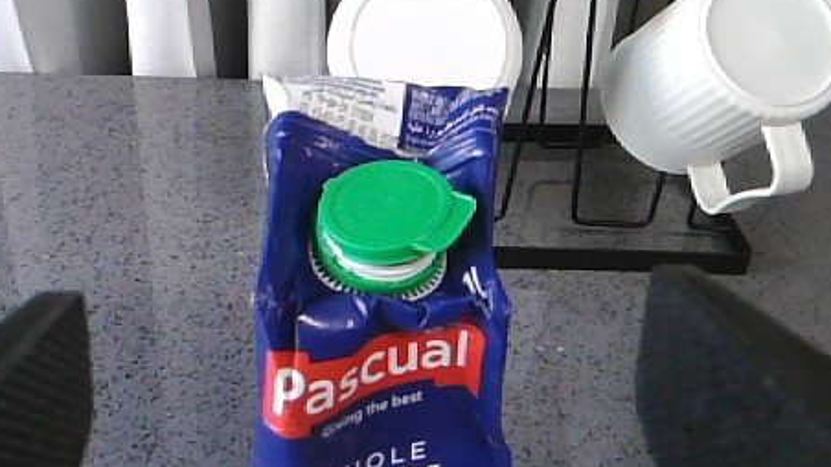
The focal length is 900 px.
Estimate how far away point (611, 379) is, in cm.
41.1
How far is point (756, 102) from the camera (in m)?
0.383
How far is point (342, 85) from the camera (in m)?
0.230
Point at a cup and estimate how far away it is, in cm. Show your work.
Pixel: (745, 57)
Endpoints: (673, 4), (810, 181)
Apparent span = sqrt((810 - 673)^2 + (181 - 4)^2) = 224 px
Physical span ≈ 9.6 cm
Depth = focal length * physical span / apparent span = 900 * 9.6 / 224 = 38.6 cm
